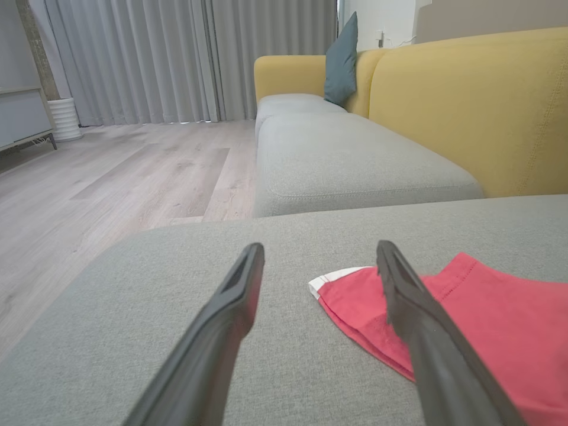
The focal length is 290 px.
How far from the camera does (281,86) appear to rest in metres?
2.74

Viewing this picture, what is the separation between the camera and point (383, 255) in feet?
0.31

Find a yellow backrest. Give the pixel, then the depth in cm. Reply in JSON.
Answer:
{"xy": [507, 107], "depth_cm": 63.4}

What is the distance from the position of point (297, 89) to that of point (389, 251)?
285.7cm

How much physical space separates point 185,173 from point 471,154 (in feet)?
5.38

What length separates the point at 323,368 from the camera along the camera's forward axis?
220 millimetres

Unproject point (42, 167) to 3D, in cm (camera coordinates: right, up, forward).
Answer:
(-170.3, 31.8, 219.8)

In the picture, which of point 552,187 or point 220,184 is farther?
point 220,184

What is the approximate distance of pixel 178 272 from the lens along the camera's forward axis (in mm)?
357

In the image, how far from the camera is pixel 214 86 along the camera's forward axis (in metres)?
3.58

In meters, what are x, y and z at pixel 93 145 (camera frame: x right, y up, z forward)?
(-1.697, 0.604, 2.772)

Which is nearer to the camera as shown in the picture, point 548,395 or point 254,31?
point 548,395

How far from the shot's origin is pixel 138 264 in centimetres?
38.9

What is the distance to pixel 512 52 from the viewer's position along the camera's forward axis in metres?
0.63

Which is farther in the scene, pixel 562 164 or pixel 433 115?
pixel 433 115

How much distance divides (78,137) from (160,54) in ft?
4.18

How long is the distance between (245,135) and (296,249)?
8.664 ft

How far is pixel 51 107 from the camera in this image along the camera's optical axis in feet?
9.19
